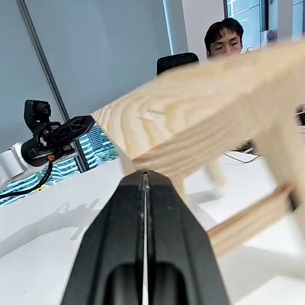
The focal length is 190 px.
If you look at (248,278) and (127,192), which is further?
(248,278)

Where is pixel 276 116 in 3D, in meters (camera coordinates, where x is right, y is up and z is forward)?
(0.086, 0.025, 0.140)

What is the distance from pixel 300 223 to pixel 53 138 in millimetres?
334

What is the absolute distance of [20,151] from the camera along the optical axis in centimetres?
31.8

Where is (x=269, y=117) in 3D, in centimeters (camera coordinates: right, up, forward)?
(8.1, 2.4, 13.8)

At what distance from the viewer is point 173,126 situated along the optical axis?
4.92 inches

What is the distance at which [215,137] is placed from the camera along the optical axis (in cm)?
12.5

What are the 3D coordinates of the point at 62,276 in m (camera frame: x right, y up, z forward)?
(-0.150, -0.206, 0.303)

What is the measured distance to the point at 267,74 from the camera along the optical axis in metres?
0.135

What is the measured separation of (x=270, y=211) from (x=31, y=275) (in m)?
0.386

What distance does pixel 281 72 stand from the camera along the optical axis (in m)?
0.132

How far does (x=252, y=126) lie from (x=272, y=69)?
0.041 metres

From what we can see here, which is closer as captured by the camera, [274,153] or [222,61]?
[274,153]

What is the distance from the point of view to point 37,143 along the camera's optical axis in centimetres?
30.4

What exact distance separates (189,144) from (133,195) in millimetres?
58

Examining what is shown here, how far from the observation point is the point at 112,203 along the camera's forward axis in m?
0.070

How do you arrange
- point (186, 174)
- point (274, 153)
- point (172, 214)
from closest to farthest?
1. point (172, 214)
2. point (186, 174)
3. point (274, 153)

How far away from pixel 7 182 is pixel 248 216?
37.1 cm

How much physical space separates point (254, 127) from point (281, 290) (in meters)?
0.214

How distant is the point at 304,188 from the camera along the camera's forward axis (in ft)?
0.543

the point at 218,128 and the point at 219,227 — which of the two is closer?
the point at 218,128

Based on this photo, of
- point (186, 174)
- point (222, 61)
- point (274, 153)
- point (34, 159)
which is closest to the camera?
point (186, 174)

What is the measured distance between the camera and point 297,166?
6.32 inches
